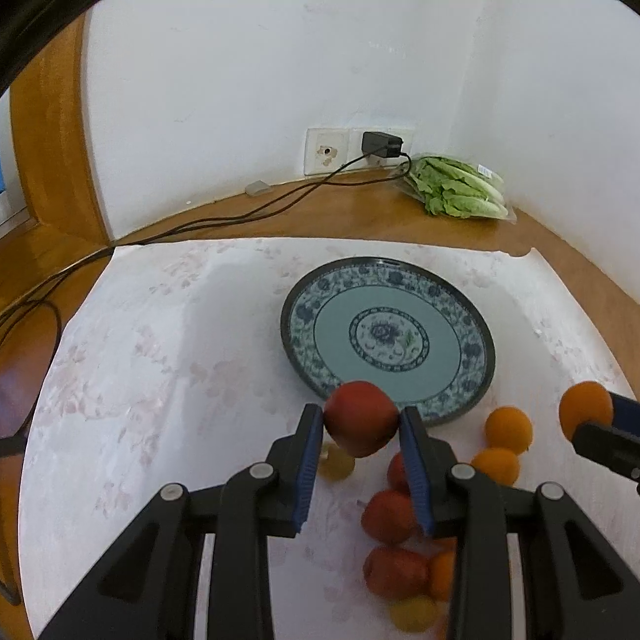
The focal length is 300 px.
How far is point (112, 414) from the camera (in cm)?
15.9
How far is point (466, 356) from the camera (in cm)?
24.4
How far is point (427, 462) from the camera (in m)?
0.084
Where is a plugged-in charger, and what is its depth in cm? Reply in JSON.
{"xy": [377, 143], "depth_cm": 45.7}
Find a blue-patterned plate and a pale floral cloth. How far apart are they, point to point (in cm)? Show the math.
Blue-patterned plate: pixel (385, 323), depth ≈ 25.7 cm
Pale floral cloth: pixel (172, 378), depth ≈ 19.1 cm
Gap across the image ≈ 16.6 cm
Depth gap = 25.7 - 19.1 = 6.6 cm
Distance = √(gap across the image² + depth gap²) = √(16.6² + 6.6²) = 17.9 cm
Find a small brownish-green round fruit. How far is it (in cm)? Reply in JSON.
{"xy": [336, 465], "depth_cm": 16.0}
